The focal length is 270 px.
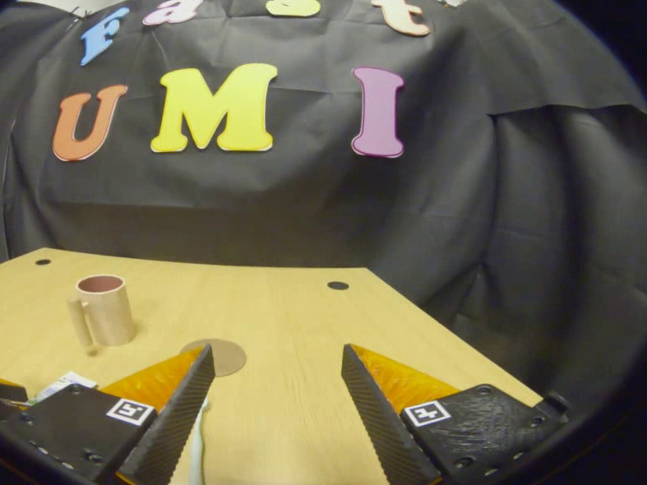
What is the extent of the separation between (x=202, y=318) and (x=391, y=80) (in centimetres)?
80.0

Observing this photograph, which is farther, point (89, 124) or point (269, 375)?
point (89, 124)

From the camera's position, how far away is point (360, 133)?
2.067 feet

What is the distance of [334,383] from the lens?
0.280 metres

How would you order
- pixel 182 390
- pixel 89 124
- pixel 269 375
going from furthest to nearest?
pixel 89 124 > pixel 269 375 > pixel 182 390

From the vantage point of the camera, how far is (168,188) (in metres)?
0.606

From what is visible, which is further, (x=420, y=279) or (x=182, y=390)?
(x=420, y=279)

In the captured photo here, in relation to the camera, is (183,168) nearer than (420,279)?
Yes

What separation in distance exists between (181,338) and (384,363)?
32.2 centimetres

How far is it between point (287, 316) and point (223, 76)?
74.1 cm

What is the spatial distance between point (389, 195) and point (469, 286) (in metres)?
0.411

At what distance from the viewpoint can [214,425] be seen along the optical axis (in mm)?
184

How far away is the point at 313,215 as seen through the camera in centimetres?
69.7

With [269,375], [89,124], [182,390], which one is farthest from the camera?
[89,124]

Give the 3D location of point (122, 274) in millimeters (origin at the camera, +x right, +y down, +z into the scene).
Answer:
(-478, 97, 494)

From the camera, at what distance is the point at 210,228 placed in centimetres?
65.7

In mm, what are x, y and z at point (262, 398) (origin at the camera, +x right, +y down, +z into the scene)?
(-59, 198, 239)

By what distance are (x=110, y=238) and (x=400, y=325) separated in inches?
31.31

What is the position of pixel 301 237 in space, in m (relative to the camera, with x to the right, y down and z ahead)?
(-0.059, -0.016, 0.708)

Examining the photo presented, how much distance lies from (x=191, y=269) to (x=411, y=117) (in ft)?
2.507

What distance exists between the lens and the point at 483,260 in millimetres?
693

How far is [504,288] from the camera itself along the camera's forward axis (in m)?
0.616

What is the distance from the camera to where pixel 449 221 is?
0.695 metres
